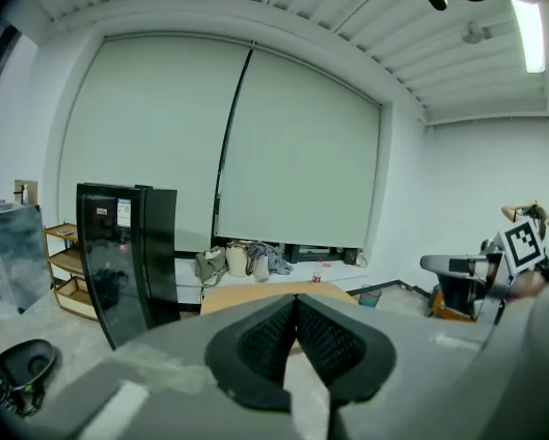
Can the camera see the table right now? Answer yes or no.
Yes.
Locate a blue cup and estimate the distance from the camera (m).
This photo doesn't show any blue cup.
